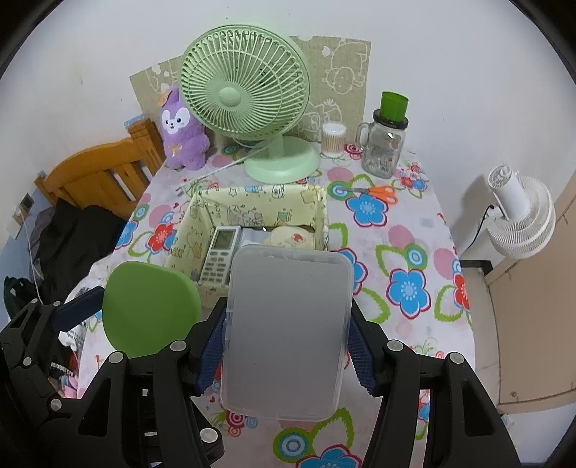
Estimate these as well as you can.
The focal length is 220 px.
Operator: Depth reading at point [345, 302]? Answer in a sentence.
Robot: Its depth is about 9.3 centimetres.
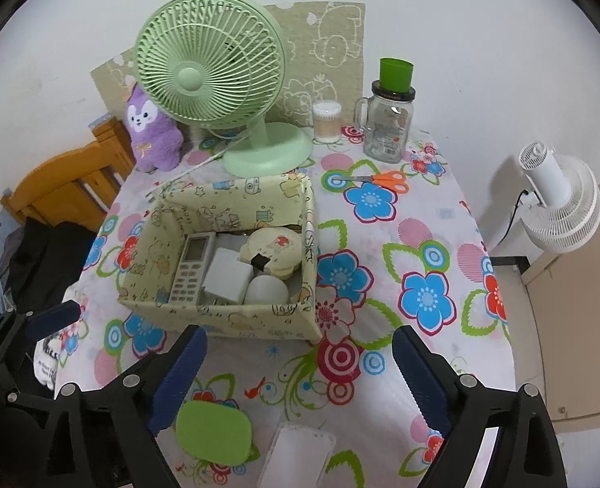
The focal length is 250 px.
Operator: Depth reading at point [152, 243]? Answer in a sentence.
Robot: Its depth is about 26.3 centimetres.
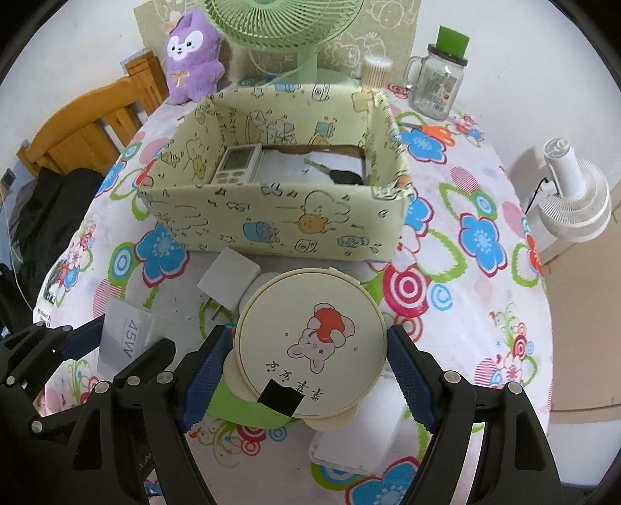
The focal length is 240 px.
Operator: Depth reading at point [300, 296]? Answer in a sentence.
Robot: Its depth is about 11.4 centimetres.
